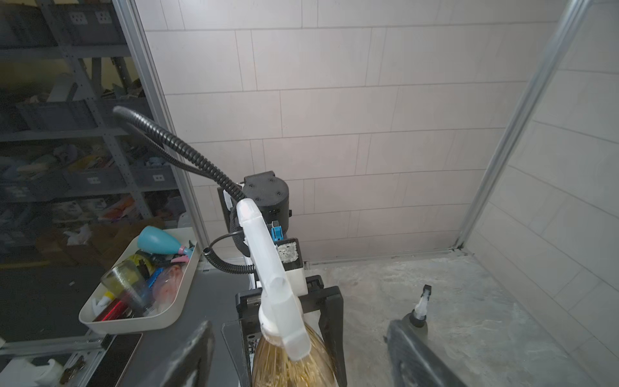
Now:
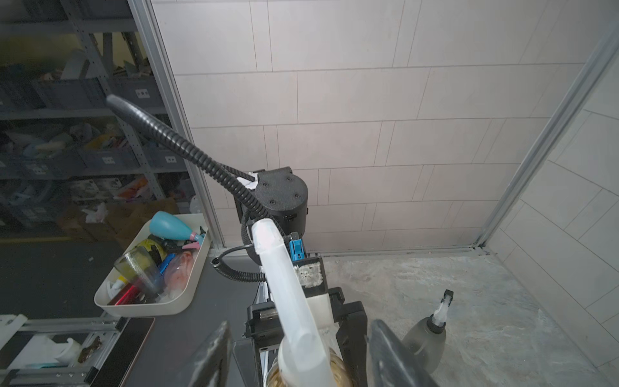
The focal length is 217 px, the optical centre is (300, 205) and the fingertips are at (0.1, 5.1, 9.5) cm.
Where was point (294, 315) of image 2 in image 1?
[270, 264]
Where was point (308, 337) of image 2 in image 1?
[279, 280]
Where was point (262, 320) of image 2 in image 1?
[249, 306]
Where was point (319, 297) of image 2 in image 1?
[295, 271]
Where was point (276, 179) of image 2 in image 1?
[260, 181]
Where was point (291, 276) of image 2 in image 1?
[267, 237]
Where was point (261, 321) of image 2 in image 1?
[248, 308]
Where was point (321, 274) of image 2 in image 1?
[296, 252]
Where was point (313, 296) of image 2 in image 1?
[290, 270]
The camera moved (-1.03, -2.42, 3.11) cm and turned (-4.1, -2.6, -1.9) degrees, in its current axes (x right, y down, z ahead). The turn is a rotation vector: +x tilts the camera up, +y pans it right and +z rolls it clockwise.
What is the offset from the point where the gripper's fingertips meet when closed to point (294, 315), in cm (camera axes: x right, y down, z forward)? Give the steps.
Same point in image 1: (270, 264)
Lens distortion: small
Corrected for the turn = (270, 264) rotated by (4.1, 2.6, 1.9) degrees = (279, 247)
Parallax in y = 247 - 315 = -68 px
Pixels from centre = 247 - 205 = 42 px
Depth = (focal length * move down - pixels from centre * move ahead) / parallax = (217 * (-2.42) - 42 * 3.11) / (-68) = (-525.14 - 130.62) / (-68) = -655.76 / (-68) = 9.6 cm
Right of the camera ≈ -0.2 cm
Down from the camera ≈ 4.6 cm
From the fingertips = (right, down, depth) - fingertips = (-0.2, 4.6, 9.6) - (0.1, 5.1, 9.5) = (-0.3, -0.5, 0.1) cm
If I closed now, would that point be between the fingertips? yes
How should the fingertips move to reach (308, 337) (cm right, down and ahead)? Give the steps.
Same point in image 1: (279, 280)
Lens distortion: small
Corrected for the turn = (279, 280) rotated by (4.1, 2.6, 1.9) degrees = (287, 262)
Parallax in y = 262 - 337 = -75 px
Pixels from centre = 262 - 205 = 57 px
Depth = (focal length * move down - pixels from centre * move ahead) / parallax = (217 * (-2.42) - 57 * 3.11) / (-75) = (-525.14 - 177.27) / (-75) = -702.41 / (-75) = 9.4 cm
Right of the camera ≈ 0.4 cm
Down from the camera ≈ 5.3 cm
From the fingertips = (right, down, depth) - fingertips = (0.4, 5.3, 9.4) - (0.1, 5.1, 9.5) = (0.3, 0.2, -0.1) cm
If I closed now, would that point be between the fingertips? yes
